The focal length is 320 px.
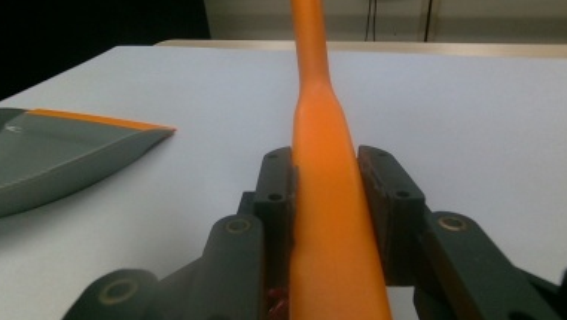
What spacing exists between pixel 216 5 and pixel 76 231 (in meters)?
1.47

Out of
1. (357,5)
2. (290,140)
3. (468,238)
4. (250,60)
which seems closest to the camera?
(468,238)

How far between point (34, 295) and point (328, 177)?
0.537 feet

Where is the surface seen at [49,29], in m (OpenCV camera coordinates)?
(-0.590, -0.331, 0.828)

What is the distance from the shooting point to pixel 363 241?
0.256 ft

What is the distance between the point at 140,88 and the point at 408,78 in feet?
0.92

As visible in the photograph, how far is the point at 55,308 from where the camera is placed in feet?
0.51

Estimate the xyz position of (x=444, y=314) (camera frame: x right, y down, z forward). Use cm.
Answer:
(3.1, 3.0, 6.1)

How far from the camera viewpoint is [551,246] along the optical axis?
0.15m

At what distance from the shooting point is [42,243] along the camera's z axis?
190 mm

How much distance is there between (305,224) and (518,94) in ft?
0.87

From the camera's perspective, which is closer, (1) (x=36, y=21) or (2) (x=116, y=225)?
(2) (x=116, y=225)

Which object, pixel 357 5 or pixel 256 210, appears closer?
pixel 256 210

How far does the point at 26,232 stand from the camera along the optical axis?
19.9cm

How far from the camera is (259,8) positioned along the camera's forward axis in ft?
4.62

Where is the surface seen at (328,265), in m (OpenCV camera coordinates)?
(0.010, 0.025, 0.075)

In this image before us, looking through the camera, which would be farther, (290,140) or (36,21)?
(36,21)

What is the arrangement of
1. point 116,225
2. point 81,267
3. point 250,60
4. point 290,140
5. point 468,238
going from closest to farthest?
1. point 468,238
2. point 81,267
3. point 116,225
4. point 290,140
5. point 250,60

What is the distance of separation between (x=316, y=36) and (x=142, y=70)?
1.116ft

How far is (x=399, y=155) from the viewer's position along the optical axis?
0.697 feet

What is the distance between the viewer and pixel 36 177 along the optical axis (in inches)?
7.66

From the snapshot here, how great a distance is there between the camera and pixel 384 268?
7.8 cm

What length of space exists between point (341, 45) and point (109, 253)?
390 mm
